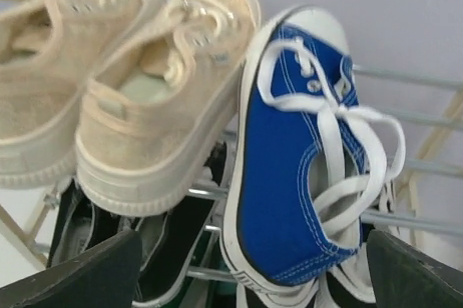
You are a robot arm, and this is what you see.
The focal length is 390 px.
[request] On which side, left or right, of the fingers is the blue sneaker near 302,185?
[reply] Right
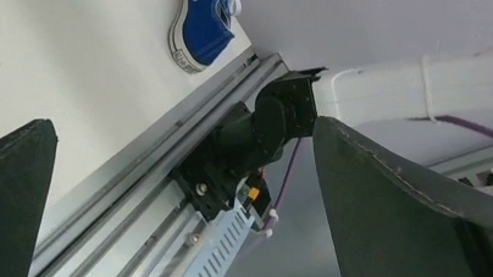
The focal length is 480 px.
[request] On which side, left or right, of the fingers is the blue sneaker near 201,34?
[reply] Right
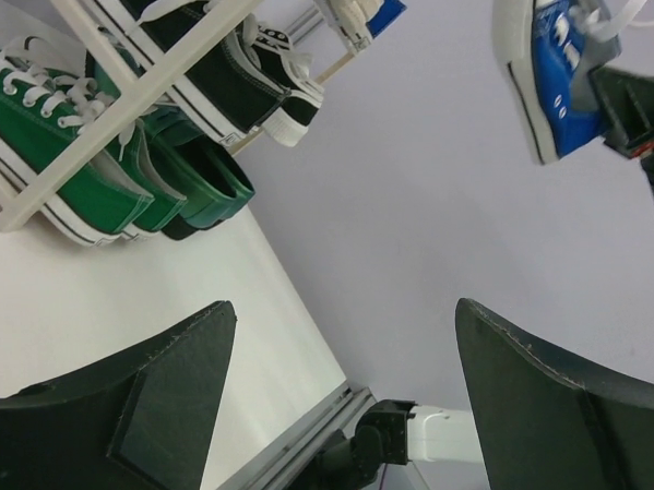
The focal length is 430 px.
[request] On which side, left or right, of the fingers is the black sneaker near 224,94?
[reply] Left
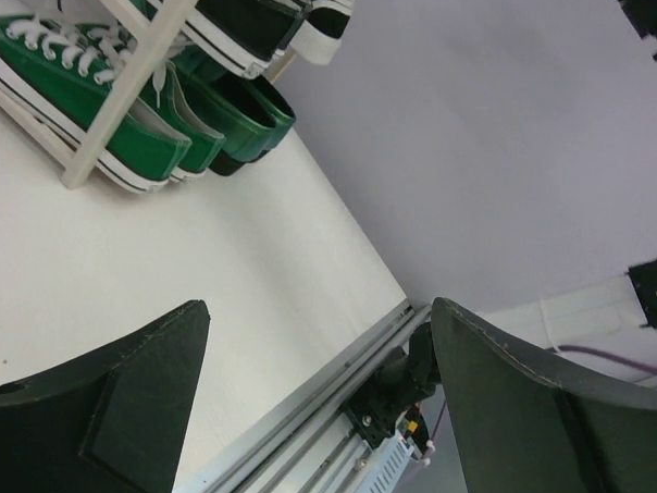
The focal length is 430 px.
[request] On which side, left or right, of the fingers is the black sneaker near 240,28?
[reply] Left
